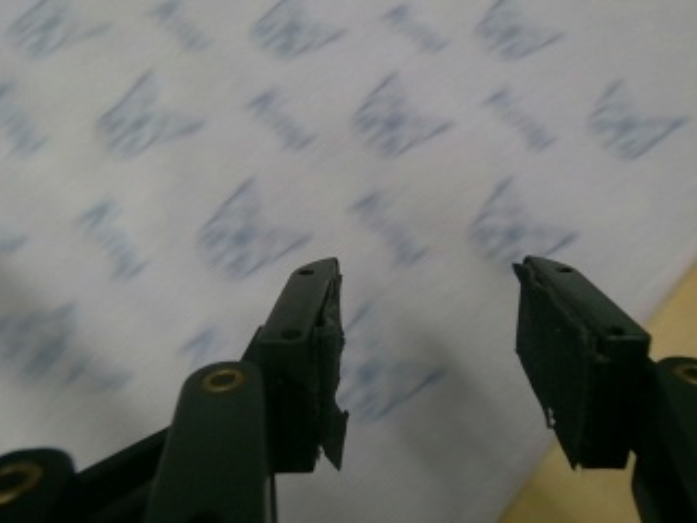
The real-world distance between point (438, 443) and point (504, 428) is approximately 1.8 cm.
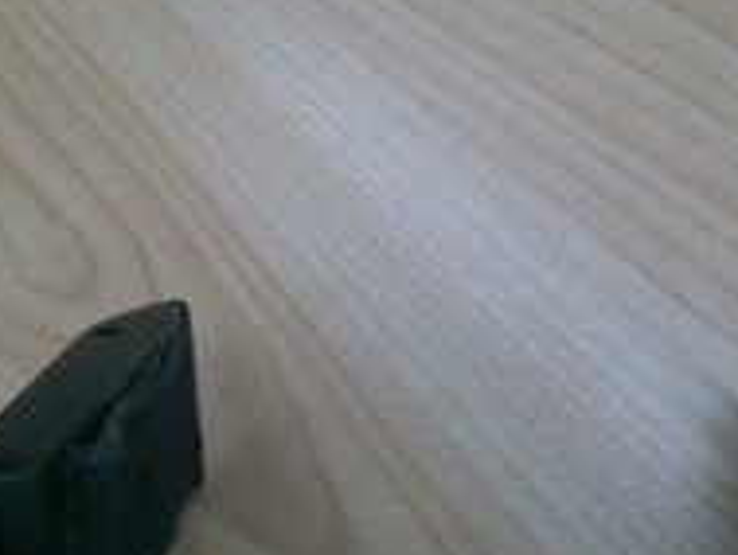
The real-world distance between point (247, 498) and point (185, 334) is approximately 2.7 cm.
